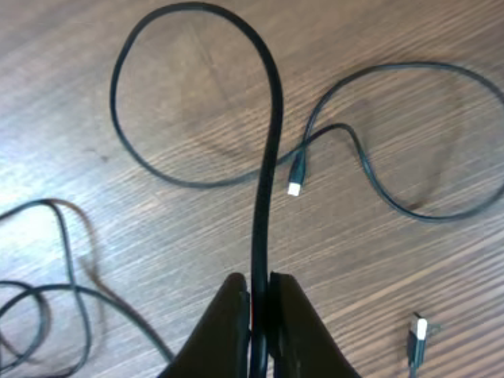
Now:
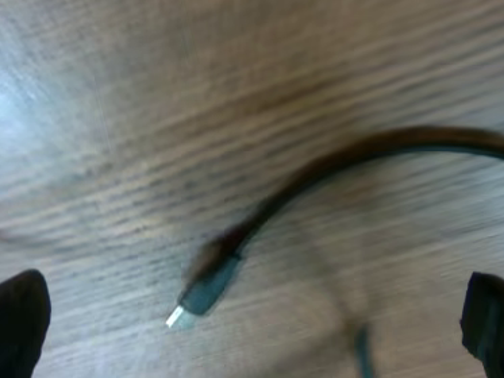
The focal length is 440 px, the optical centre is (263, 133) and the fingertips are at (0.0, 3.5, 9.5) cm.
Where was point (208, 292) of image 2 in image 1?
[299, 173]
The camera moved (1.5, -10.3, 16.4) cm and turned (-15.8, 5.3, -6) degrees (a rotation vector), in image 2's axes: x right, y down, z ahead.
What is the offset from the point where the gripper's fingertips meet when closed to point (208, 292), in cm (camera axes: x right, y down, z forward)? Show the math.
Match in image 1: (299, 173)
Lens distortion: small
Without the rotation = (299, 173) rotated by (15.8, -5.3, 6) degrees = (260, 52)
Parallax in y = 52 - 292 = -240 px
Pixels from centre = 52 - 133 = -81 px
Depth = (focal length * move down - pixels from centre * move ahead) / parallax = (440 * (-10.3) - (-81) * 16.4) / (-240) = (-4532 - (-1328.4)) / (-240) = -3203.6 / (-240) = 13.3 cm
Right of the camera = (x - centre x) * depth / focal length = (208 - 263) * 13.3 / 440 = -1.7 cm
Down from the camera = (y - centre y) * depth / focal length = (292 - 133) * 13.3 / 440 = 4.8 cm
From the fingertips = (right, down, depth) - fingertips = (-1.7, 4.8, 13.3) - (0.0, 3.5, 9.5) = (-1.7, 1.3, 3.8) cm
Between the fingers? no
